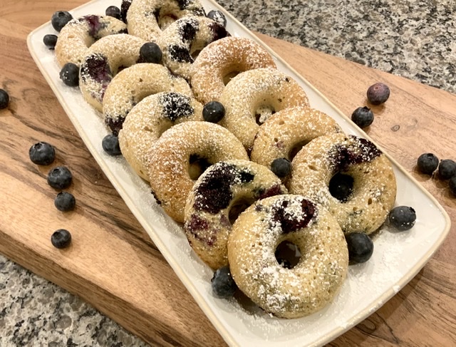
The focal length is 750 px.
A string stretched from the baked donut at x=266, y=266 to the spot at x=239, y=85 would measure 139mm.
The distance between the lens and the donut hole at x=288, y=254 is 462mm.
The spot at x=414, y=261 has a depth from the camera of 459mm.
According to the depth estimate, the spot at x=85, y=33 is 585mm from the camera.
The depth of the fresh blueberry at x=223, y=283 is 434mm.
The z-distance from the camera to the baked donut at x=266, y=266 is 423mm.
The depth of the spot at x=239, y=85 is 505mm.
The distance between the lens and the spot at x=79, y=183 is 544mm.
